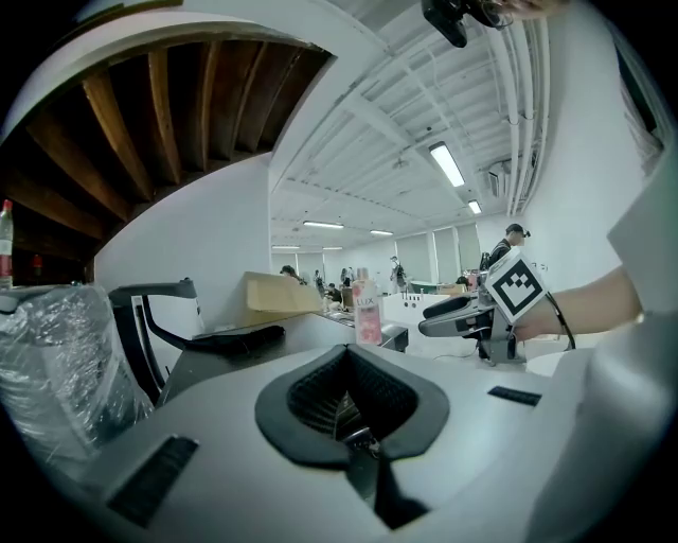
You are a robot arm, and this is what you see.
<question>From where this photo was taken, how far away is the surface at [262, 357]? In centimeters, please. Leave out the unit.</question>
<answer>37.6</answer>
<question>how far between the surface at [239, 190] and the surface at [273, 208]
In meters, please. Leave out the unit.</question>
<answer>2.032</answer>
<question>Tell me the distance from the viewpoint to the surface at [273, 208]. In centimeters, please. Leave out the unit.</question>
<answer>328.7</answer>
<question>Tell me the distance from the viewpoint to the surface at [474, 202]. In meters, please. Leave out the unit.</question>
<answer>2.703</answer>
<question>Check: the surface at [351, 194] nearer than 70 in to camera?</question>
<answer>no</answer>
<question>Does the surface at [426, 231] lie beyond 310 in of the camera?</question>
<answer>no</answer>
